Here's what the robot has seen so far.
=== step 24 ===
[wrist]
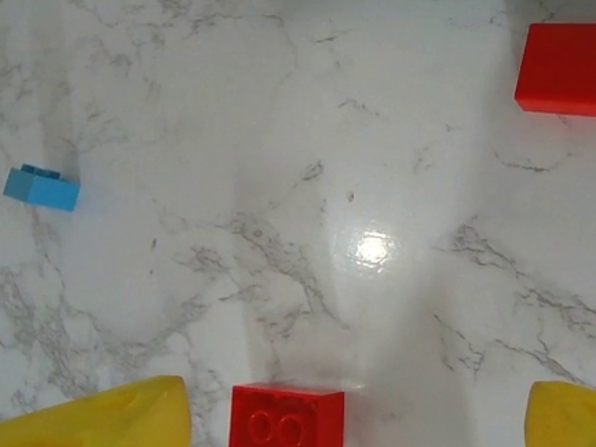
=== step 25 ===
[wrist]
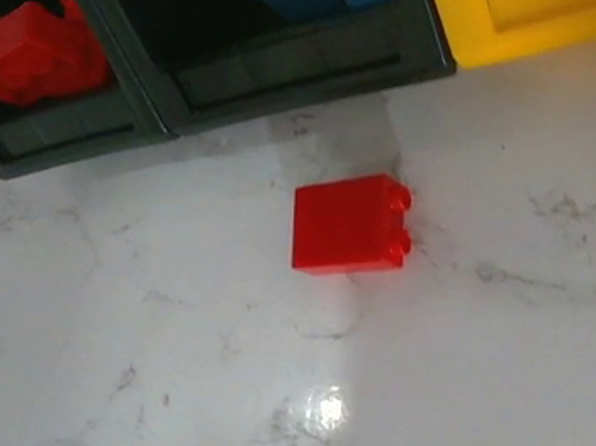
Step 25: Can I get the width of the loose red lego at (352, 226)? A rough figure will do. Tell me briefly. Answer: 4 centimetres or so.
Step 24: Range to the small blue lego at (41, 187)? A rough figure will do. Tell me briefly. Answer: It's about 35 centimetres away.
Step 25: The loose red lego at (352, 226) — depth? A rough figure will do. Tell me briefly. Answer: 24 centimetres, roughly.
